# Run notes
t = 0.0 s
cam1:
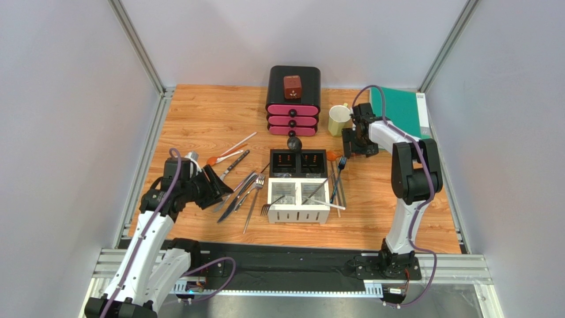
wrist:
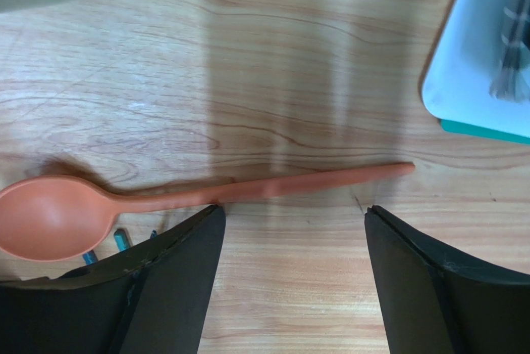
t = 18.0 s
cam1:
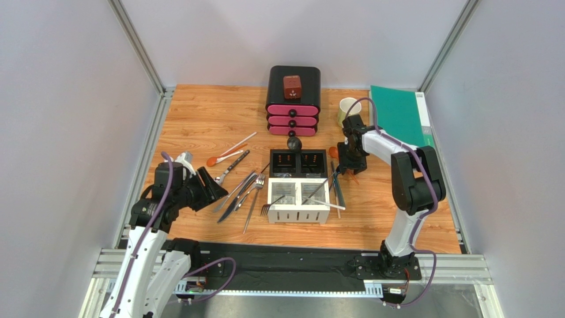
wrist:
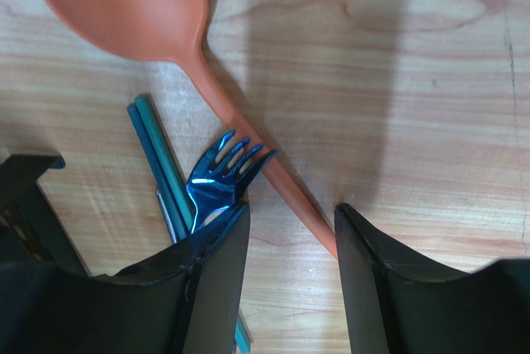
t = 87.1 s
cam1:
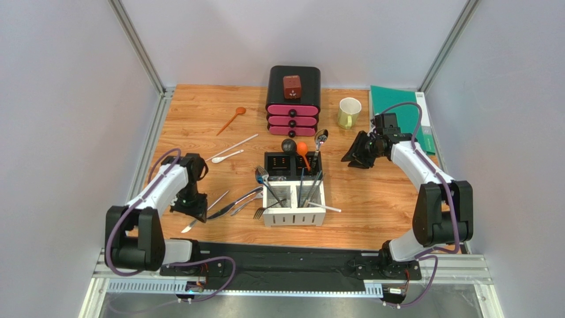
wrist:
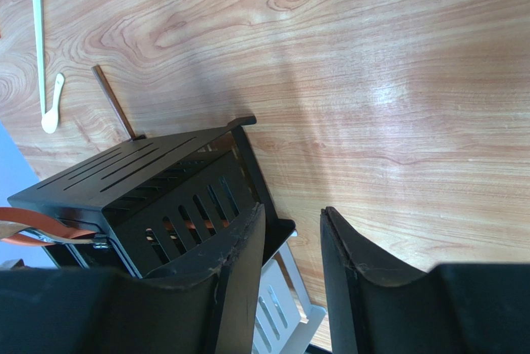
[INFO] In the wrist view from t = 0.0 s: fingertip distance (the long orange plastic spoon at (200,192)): 0.041 m
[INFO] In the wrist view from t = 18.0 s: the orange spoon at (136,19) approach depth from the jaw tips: 0.014 m
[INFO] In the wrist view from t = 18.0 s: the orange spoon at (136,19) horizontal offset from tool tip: left 0.046 m
